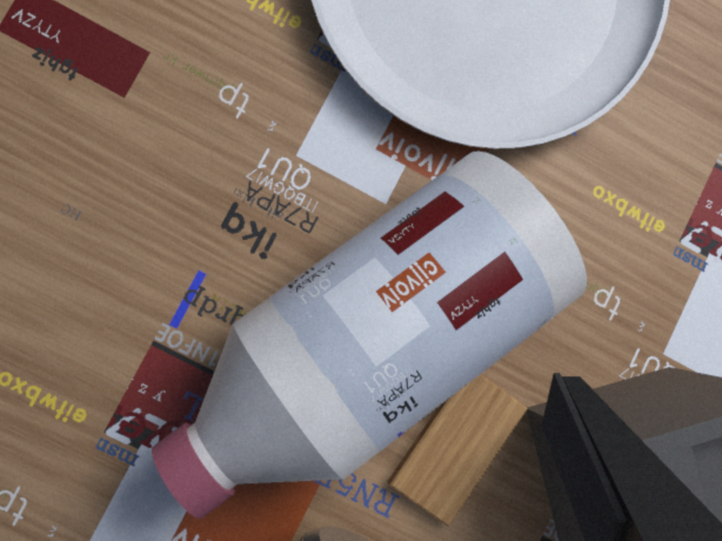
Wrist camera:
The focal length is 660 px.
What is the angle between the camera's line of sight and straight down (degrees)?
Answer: ~9°
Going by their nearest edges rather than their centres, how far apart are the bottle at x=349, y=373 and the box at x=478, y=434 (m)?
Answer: ~0.013 m
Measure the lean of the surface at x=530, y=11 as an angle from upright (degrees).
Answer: ~90°
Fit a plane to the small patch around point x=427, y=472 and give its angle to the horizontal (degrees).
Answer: ~0°
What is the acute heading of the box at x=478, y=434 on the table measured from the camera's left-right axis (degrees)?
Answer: ~54°
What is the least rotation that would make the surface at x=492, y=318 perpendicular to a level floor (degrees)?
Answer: ~66°
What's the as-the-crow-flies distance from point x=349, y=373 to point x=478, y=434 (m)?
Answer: ~0.092 m
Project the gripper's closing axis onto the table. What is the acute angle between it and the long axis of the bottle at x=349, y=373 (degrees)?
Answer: ~37°
